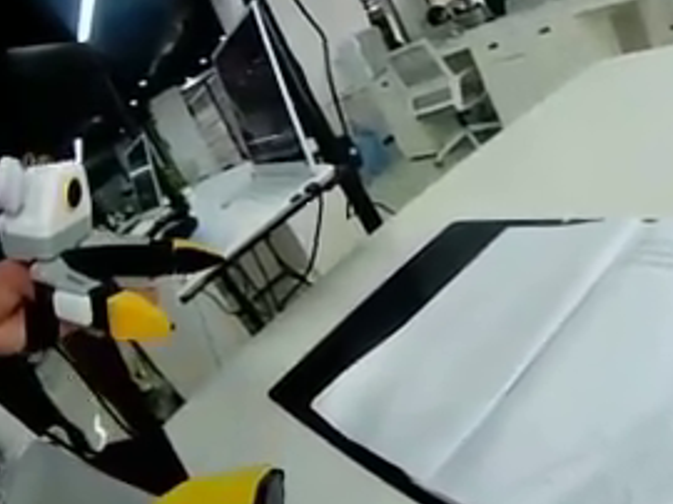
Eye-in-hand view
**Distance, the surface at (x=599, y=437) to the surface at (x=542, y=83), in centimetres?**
Looks like 274.1 centimetres.

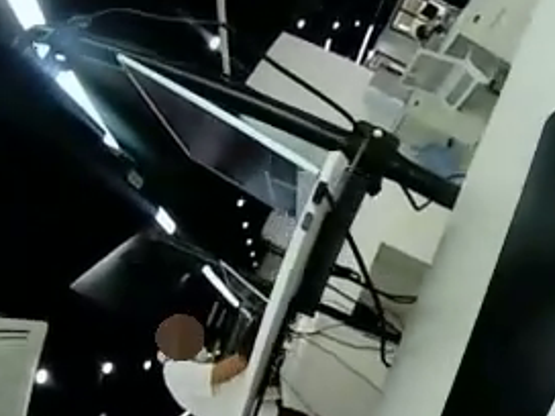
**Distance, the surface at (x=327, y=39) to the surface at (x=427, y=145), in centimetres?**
Looks like 240.5 centimetres.

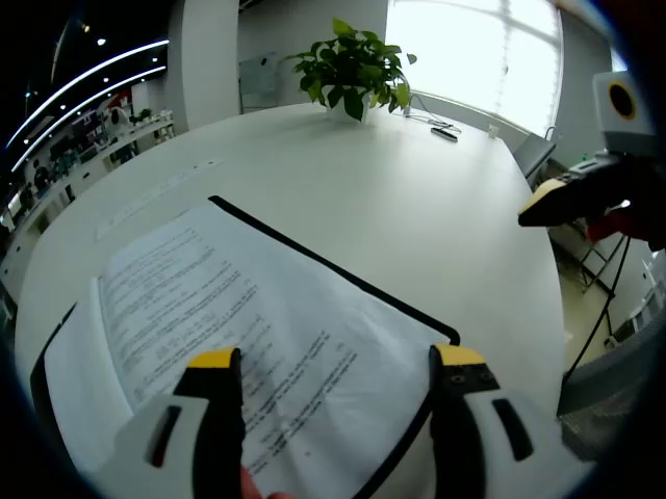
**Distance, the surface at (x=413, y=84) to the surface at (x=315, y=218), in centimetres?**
Looks like 223.3 centimetres.

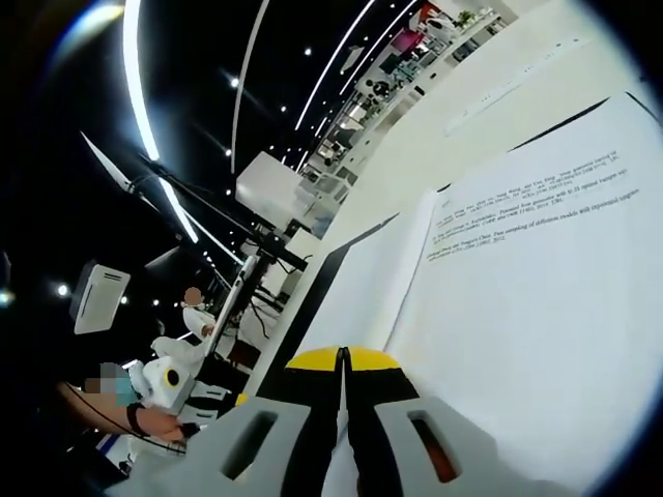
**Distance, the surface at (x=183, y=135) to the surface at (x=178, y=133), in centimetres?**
Looks like 12.0 centimetres.

